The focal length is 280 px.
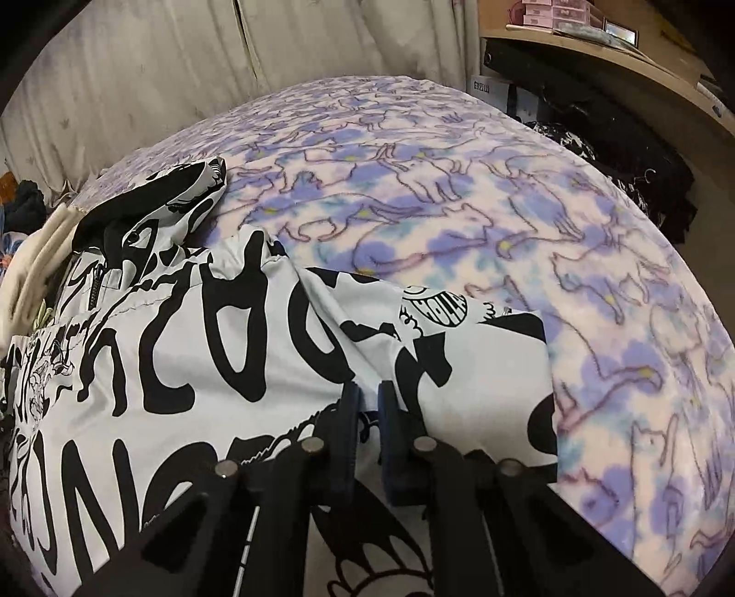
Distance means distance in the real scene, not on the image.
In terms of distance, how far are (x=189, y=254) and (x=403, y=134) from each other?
310 mm

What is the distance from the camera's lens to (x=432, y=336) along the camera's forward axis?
0.136 meters

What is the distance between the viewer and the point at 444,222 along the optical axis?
205 mm

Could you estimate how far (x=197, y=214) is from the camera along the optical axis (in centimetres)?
22.6

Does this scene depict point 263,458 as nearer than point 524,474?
No

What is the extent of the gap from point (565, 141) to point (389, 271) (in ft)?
2.302

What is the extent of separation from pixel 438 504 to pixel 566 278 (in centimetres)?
18.1

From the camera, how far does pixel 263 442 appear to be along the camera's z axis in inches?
4.35

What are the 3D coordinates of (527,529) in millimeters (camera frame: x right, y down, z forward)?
(35, 46, 41)

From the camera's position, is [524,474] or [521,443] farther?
[521,443]

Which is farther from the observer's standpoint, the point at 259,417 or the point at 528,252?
the point at 528,252

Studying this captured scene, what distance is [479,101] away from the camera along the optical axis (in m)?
0.429

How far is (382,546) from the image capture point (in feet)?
0.253

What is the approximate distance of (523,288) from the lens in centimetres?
16.1

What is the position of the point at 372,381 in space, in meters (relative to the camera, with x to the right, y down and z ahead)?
(0.002, 0.028, 0.118)

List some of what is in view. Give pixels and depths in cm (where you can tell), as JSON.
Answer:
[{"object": "bedspread", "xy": [574, 276], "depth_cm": 16.3}, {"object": "jacket", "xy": [184, 368], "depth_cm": 12.1}, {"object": "wooden shelf", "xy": [620, 60]}]

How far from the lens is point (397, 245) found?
0.197 metres

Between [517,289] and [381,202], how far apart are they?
0.447 ft
